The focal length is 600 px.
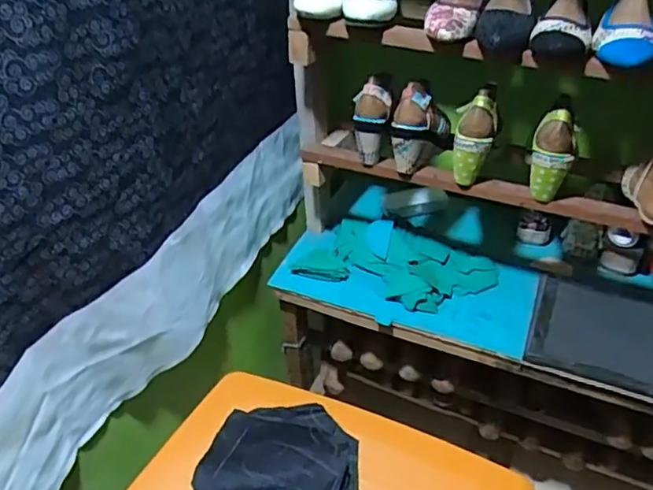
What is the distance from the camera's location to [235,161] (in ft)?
3.534

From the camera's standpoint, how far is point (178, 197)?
0.957m

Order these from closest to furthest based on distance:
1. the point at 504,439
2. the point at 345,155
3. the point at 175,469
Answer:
the point at 175,469, the point at 345,155, the point at 504,439

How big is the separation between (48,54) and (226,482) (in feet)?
1.821

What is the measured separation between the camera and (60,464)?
87.8 cm

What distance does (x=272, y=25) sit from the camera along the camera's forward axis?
1100mm

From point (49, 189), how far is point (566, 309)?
911mm

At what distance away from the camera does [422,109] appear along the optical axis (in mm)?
998

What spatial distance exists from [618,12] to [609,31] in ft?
0.198

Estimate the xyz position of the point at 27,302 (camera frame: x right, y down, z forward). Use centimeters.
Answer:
(-37.2, 7.2, 74.6)

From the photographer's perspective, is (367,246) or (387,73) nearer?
(387,73)

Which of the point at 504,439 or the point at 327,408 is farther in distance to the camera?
the point at 504,439

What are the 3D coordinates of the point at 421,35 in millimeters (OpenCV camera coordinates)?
(143, -315, 904)

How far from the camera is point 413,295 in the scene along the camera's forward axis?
1177mm

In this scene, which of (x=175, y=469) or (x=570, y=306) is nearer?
(x=175, y=469)

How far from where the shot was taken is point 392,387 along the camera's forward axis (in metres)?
1.501

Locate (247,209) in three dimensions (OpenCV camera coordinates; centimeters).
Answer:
(-15.9, -7.1, 120.6)

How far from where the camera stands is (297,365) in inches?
54.60

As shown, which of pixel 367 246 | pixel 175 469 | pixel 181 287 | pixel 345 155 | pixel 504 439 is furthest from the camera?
pixel 504 439

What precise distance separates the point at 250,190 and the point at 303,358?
0.465 metres

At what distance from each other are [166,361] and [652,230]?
32.42 inches

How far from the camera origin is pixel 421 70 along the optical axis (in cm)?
101.7

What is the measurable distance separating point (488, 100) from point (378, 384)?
0.819 meters
